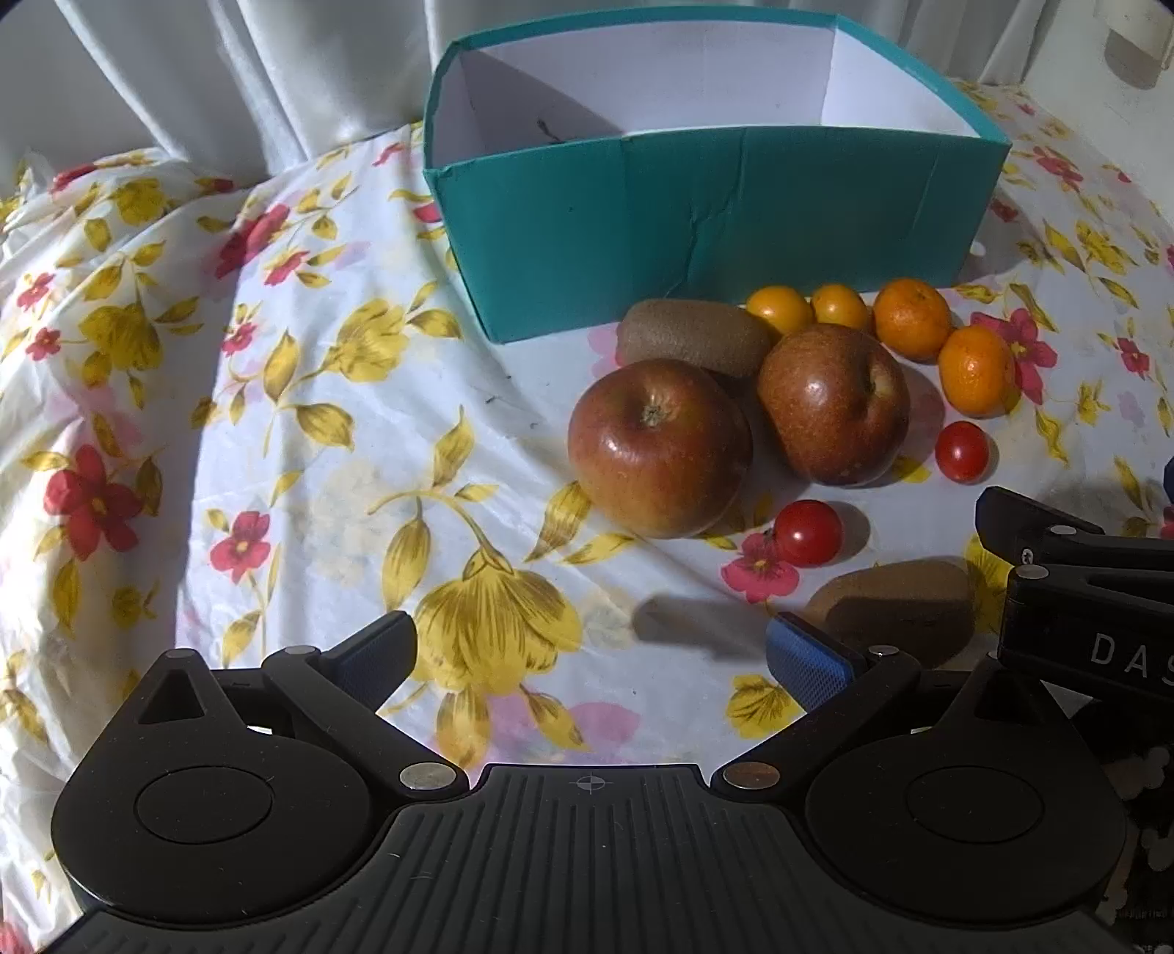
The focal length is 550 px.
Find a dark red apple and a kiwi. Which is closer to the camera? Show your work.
Dark red apple: pixel (658, 445), depth: about 18.4 cm
Kiwi: pixel (715, 336), depth: about 22.3 cm
Depths: 18.4 < 22.3
Closer to the camera: dark red apple
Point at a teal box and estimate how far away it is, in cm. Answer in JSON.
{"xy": [609, 160], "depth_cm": 18.6}
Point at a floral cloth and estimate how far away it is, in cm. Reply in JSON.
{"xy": [266, 432], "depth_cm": 27.7}
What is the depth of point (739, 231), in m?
0.226
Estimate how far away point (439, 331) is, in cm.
28.1
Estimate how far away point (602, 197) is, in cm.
20.3
